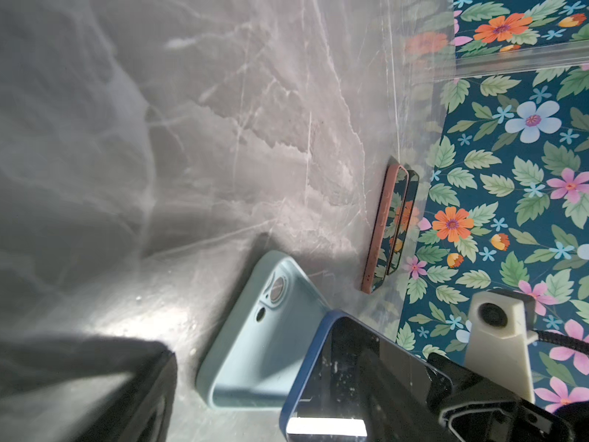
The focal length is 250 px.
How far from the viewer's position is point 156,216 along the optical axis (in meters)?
0.077

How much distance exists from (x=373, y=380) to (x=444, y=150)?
0.769 m

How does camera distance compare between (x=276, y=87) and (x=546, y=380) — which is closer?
(x=276, y=87)

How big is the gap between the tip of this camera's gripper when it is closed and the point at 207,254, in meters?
0.047

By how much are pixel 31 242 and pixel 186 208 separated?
0.138 ft

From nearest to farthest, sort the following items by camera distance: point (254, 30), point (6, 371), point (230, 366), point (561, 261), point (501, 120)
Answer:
point (6, 371) → point (254, 30) → point (230, 366) → point (561, 261) → point (501, 120)

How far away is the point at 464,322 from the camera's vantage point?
2.302ft

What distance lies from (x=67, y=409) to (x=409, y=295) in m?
0.825

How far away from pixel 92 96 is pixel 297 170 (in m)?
0.100

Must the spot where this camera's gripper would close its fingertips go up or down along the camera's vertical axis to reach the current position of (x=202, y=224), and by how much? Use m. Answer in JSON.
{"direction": "up", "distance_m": 0.051}

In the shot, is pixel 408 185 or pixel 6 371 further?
pixel 408 185

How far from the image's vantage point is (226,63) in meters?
0.089

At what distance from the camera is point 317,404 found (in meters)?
0.132

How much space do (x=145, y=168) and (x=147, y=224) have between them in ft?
0.054

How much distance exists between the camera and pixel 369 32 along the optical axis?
0.189 m

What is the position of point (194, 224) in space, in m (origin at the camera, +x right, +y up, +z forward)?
(-0.038, -0.001, 0.090)

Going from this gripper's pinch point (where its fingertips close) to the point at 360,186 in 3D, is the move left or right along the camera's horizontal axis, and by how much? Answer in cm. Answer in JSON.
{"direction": "right", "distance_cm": 7.1}

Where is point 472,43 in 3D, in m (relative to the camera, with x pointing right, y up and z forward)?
(0.395, 0.373, 0.607)

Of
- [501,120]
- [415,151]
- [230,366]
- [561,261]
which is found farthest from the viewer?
[501,120]

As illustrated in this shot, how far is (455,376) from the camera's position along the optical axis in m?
0.237

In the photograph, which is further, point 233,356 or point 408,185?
point 408,185

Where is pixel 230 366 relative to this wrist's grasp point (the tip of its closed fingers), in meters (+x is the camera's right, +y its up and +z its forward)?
(-0.022, -0.017, 0.028)

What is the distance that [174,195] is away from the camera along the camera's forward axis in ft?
0.265

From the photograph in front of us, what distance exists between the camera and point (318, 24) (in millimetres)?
133

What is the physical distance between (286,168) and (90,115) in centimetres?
8.8

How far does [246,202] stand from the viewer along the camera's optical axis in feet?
0.365

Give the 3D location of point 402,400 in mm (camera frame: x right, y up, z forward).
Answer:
(29, -46, 71)
